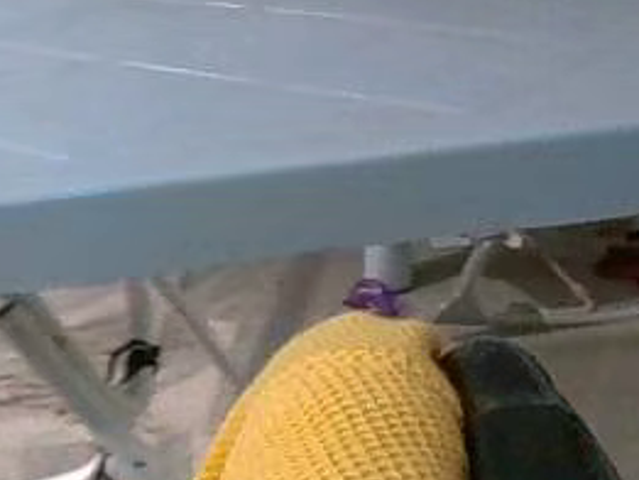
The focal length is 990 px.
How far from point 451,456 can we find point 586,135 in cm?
39.7

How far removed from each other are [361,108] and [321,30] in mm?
126

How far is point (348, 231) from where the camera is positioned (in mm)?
446

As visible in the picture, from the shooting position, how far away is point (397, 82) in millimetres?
502

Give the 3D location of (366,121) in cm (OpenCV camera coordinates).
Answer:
(2.2, -5.3, 46.1)

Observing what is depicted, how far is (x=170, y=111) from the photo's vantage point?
0.487 metres

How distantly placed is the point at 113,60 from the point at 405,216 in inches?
8.15

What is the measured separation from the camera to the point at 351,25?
0.593m

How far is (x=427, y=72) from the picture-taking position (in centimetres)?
51.4

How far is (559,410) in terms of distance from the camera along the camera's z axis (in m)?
0.077

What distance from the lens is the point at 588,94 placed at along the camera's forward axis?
1.545 feet

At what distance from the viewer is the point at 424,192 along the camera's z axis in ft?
1.459

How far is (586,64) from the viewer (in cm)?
50.8

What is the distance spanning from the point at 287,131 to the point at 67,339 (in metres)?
0.348

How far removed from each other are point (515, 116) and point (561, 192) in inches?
1.60

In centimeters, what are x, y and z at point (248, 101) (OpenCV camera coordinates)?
(-3.4, -6.6, 49.1)

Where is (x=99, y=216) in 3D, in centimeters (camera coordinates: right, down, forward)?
(-9.4, -0.9, 42.8)
